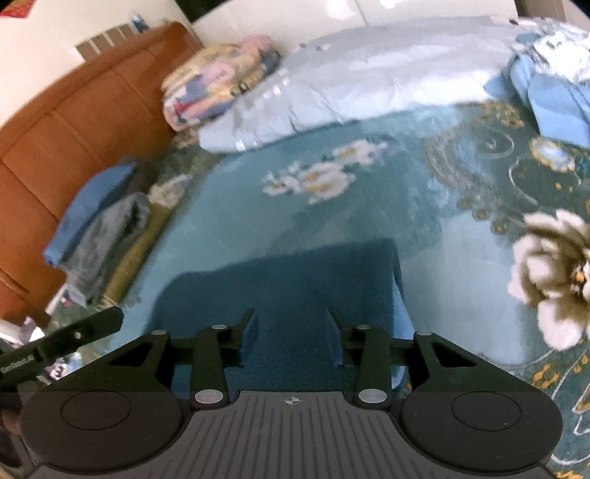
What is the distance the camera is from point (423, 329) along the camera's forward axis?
21.1 cm

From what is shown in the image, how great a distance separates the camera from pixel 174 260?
0.470 meters

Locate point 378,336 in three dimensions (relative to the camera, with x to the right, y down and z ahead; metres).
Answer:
(0.029, 0.028, 0.086)

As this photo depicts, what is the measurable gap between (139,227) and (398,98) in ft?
1.876

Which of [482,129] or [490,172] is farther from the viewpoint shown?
[482,129]

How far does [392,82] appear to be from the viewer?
0.429 metres

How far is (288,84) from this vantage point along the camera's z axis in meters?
0.539

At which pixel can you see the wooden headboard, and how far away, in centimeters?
(74,122), 71.1 centimeters

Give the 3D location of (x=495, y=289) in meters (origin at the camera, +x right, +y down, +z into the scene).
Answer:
(0.180, 0.032, 0.196)

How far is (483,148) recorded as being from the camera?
301mm

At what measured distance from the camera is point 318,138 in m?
0.513

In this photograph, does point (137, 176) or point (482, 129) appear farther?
point (137, 176)

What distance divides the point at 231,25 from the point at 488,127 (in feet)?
5.870

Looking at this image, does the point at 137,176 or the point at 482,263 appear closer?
the point at 482,263

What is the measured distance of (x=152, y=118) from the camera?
40.47 inches

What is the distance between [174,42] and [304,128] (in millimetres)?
1316

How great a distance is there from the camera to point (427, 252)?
0.842ft

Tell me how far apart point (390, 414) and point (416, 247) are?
24.5cm
